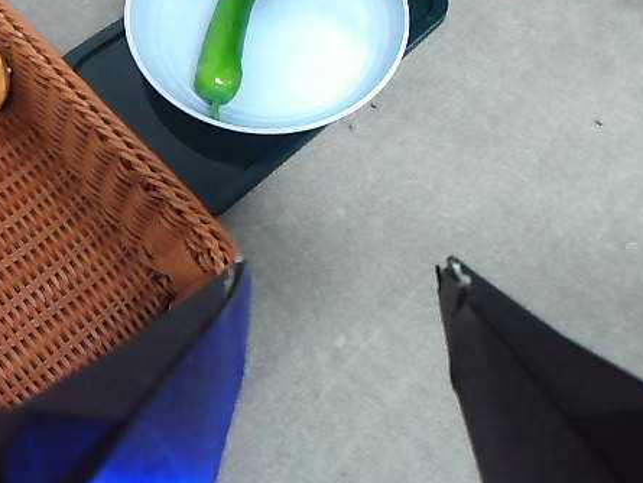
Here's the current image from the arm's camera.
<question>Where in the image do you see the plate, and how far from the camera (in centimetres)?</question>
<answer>column 322, row 52, 48.9 cm</answer>
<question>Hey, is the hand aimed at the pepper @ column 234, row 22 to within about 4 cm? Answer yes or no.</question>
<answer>no</answer>
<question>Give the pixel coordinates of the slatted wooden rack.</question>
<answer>No slatted wooden rack in view, so I can't say.</answer>
